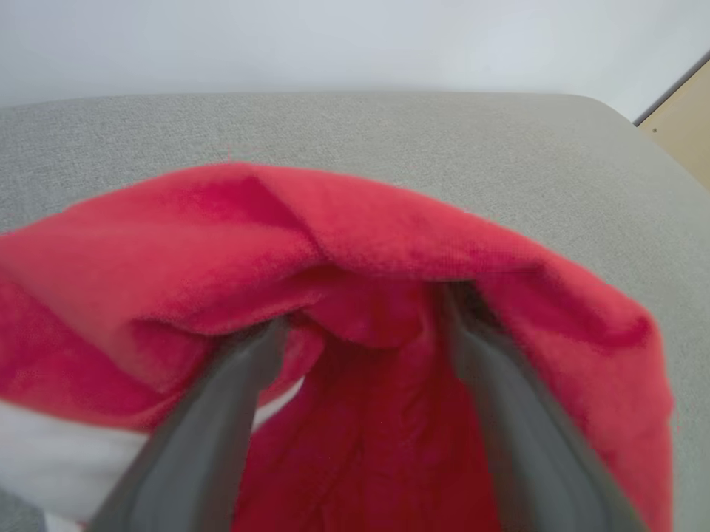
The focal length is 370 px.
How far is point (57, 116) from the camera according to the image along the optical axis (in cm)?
23.4

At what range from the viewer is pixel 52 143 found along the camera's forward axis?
0.219m

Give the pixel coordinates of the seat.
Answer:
[390, 125]

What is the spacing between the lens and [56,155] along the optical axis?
0.705 feet

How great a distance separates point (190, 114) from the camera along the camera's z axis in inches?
10.48

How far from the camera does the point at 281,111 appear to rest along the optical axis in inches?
11.51

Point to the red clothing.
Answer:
(168,244)
